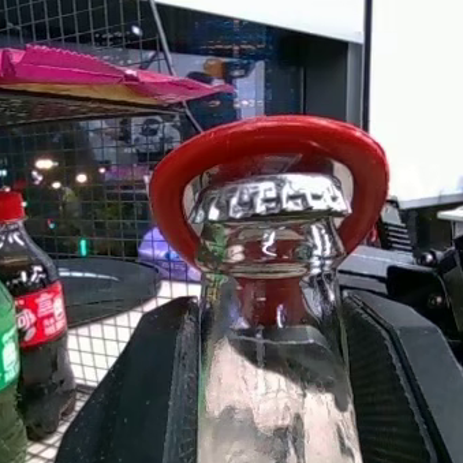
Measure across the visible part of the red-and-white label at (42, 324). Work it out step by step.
True size ≈ 3.3 cm
Edge pixels: (37, 293), (45, 342)
Size in the image = sqrt((45 - 37)^2 + (342 - 293)^2) = 50 px
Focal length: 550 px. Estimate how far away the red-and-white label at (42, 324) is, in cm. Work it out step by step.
Depth = focal length * true size / size in the image = 550 * 3.3 / 50 = 36.3 cm
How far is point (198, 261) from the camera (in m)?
0.103
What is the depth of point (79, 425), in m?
0.069
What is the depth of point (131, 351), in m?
0.083
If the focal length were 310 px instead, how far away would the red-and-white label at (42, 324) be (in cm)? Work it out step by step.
Depth = focal length * true size / size in the image = 310 * 3.3 / 50 = 20.5 cm
